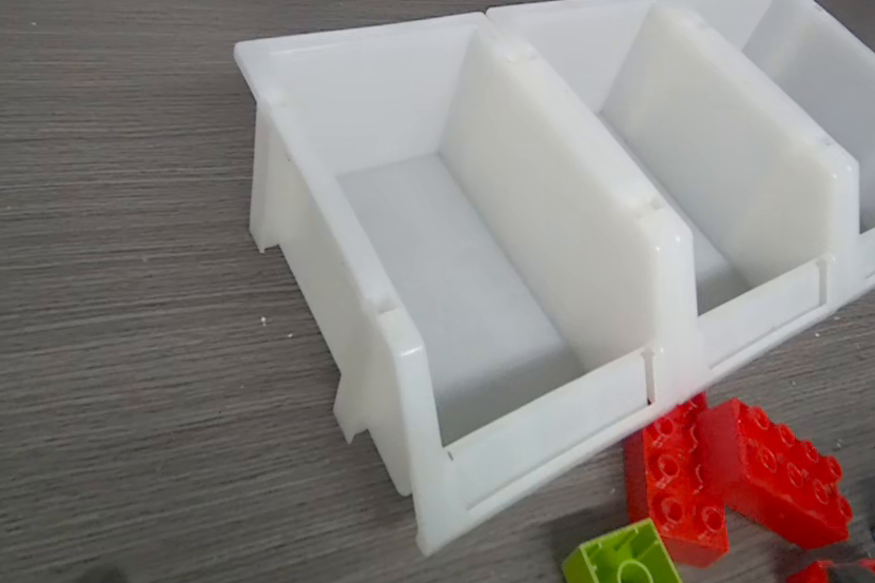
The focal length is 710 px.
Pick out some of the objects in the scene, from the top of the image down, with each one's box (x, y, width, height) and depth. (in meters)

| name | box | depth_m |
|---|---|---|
| red toy brick | [626, 394, 102, 173] | 0.276 |
| red toy brick | [696, 400, 157, 148] | 0.278 |

